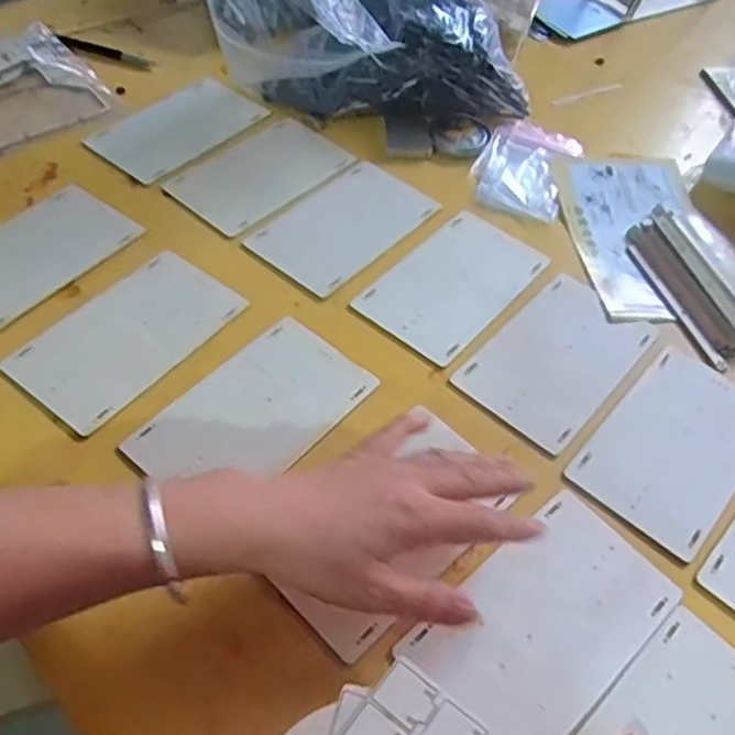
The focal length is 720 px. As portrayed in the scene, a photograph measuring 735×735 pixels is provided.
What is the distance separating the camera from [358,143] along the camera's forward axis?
75.4 centimetres

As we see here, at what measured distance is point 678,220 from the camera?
68.9cm

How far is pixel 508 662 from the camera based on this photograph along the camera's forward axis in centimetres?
42.9

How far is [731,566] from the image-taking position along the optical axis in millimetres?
479

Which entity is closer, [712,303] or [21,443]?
[21,443]

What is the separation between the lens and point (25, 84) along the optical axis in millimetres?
778

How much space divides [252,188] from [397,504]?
1.379ft

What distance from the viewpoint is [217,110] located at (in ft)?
2.54

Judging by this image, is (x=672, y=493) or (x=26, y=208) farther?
(x=26, y=208)

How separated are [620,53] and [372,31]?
1.263 ft

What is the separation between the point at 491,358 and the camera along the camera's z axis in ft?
1.88

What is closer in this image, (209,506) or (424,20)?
(209,506)

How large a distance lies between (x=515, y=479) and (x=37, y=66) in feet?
2.27

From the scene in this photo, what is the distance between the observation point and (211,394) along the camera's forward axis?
531 millimetres

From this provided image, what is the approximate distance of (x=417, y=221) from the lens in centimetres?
67.0

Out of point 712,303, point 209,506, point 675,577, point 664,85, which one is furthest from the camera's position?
point 664,85

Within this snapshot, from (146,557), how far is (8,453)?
0.21 metres

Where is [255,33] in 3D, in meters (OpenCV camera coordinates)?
(-0.122, -0.365, 0.782)

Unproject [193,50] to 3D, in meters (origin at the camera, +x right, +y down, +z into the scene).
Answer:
(-0.209, -0.380, 0.857)

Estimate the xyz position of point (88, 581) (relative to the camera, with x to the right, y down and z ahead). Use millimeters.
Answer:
(-132, 101, 338)

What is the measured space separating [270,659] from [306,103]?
1.875ft

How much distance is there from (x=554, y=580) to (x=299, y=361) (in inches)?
9.55

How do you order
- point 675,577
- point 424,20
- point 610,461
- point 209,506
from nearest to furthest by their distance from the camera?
point 209,506 < point 675,577 < point 610,461 < point 424,20
